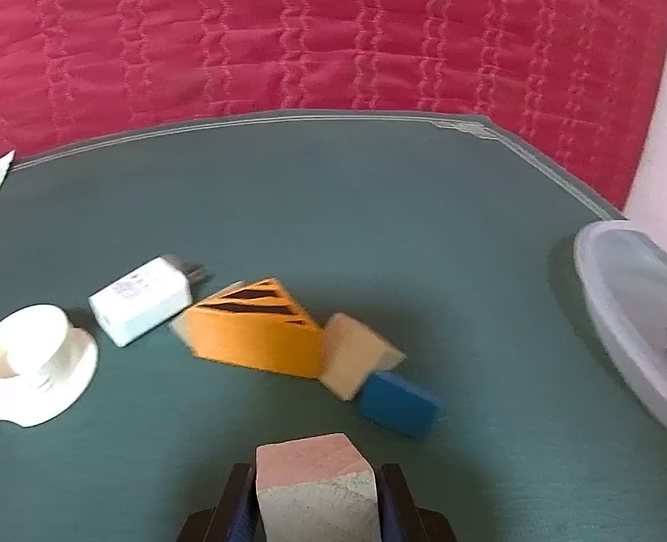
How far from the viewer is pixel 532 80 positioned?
62.3 centimetres

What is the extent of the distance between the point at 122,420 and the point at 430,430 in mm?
130

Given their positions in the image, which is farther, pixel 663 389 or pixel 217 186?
pixel 217 186

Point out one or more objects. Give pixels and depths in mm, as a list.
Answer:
- blue block (399, 406): 158 mm
- white charger (141, 300): 191 mm
- pale stone-like block (321, 522): 96 mm
- white cup (34, 360): 158 mm

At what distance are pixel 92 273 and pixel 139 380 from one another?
0.338 ft

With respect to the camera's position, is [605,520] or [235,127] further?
[235,127]

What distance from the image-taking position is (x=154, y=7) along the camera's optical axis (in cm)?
42.8

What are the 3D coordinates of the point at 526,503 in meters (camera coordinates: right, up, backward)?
(0.077, -0.087, -0.139)

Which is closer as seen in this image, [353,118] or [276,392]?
[276,392]

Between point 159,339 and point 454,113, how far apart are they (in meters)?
0.537

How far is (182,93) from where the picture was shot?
498mm

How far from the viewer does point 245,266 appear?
25.1cm

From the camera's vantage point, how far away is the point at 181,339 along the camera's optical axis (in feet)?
0.659

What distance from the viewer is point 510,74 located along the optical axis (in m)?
0.611

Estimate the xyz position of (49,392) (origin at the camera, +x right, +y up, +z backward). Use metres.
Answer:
(-0.126, -0.048, -0.157)

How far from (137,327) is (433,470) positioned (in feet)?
0.487

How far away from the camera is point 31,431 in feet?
0.490

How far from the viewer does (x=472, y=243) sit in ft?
0.955
